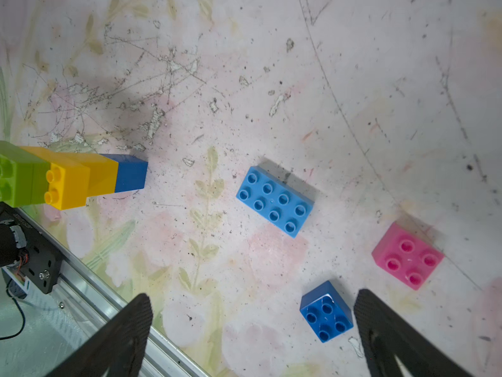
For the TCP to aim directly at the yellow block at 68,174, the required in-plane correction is 14.3 centimetres to the left and 2.0 centimetres up.
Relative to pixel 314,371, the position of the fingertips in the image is higher.
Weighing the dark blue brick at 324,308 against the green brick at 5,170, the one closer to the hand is the dark blue brick.
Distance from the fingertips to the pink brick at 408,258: 13.0 centimetres.
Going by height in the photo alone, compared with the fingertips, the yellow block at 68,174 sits higher.
